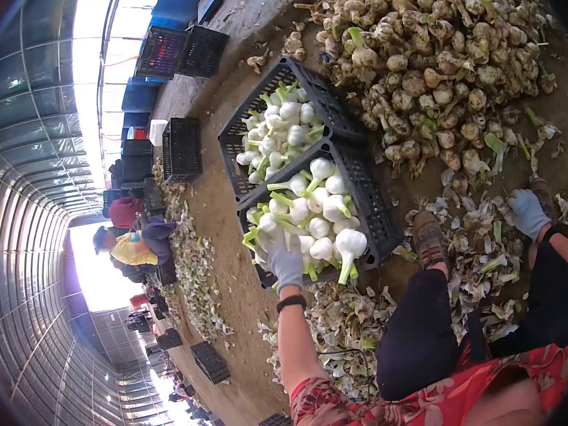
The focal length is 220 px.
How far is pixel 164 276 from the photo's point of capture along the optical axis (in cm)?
237.5

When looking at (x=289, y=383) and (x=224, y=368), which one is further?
(x=224, y=368)

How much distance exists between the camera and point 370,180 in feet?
1.783

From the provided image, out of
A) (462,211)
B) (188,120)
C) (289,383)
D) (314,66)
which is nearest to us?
(289,383)

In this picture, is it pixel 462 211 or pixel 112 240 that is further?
pixel 112 240

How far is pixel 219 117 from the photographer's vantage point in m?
1.205

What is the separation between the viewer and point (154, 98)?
2412mm

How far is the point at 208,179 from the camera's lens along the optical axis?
4.570ft

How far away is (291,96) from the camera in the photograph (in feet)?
1.915

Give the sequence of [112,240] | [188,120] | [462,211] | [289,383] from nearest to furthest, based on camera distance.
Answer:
[289,383] → [462,211] → [188,120] → [112,240]

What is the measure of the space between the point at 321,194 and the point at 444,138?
33.7 centimetres

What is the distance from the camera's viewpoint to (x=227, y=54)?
900mm

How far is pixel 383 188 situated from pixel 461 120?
1.022 feet

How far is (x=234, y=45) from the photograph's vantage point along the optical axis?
835 mm

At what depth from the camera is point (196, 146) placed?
4.635 ft

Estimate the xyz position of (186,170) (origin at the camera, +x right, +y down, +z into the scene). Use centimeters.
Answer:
(-70.2, -30.4, 145.2)

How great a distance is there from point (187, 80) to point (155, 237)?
1344 mm

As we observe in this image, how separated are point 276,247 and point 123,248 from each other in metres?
1.748

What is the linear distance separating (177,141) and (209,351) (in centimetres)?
198.9

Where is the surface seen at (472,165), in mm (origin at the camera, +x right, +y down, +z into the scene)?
(447, -110, 365)

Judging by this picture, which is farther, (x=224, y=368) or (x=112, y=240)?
(x=224, y=368)

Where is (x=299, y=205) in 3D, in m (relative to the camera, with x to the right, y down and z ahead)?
(0.038, -0.018, 0.533)

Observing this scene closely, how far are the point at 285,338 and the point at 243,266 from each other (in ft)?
2.730
